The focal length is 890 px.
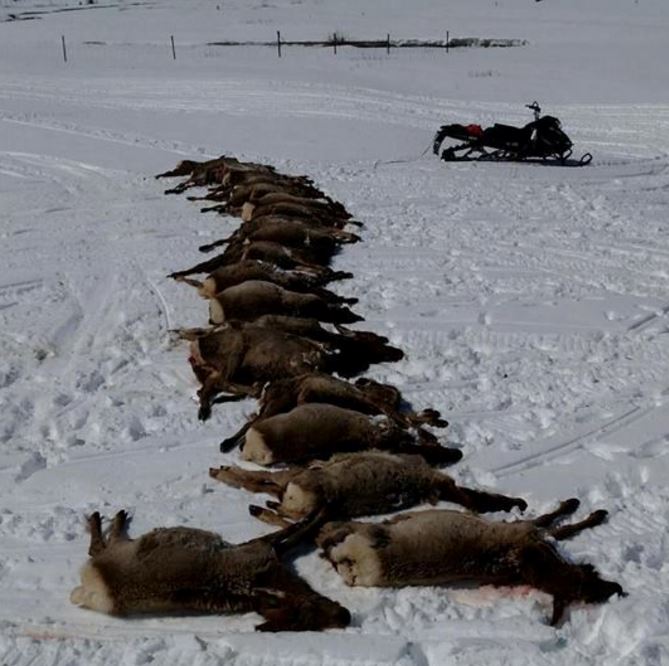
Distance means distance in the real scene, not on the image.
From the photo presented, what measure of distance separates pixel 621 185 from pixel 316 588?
1005 cm

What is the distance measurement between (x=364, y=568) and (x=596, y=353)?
358 cm

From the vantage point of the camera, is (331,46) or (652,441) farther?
(331,46)

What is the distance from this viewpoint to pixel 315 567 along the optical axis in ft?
15.8

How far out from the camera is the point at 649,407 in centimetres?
650

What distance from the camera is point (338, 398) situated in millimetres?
6207

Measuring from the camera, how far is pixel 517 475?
5711 millimetres

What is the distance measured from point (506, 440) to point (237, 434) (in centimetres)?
183

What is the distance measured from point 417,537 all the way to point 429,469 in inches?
34.7

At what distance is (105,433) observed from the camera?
6.17 m

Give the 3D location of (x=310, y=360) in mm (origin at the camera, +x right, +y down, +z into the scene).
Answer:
(-181, 207, 6719)

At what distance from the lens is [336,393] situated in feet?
20.4

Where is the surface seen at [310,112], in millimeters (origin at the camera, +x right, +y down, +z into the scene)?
(-500, -4597, 18578)

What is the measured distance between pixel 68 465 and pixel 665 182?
409 inches

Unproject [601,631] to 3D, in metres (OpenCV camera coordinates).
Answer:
(1.30, 1.45, 4.34)

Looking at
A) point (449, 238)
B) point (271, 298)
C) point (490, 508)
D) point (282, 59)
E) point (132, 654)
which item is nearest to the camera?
point (132, 654)

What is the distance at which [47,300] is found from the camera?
28.0ft

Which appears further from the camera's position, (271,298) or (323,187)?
(323,187)

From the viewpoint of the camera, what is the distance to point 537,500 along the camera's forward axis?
544 cm

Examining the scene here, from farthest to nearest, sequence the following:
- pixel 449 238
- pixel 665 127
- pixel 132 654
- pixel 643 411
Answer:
pixel 665 127 > pixel 449 238 > pixel 643 411 > pixel 132 654

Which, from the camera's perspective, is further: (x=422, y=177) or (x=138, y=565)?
(x=422, y=177)

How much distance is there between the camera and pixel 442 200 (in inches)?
477

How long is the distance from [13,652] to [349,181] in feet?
32.8
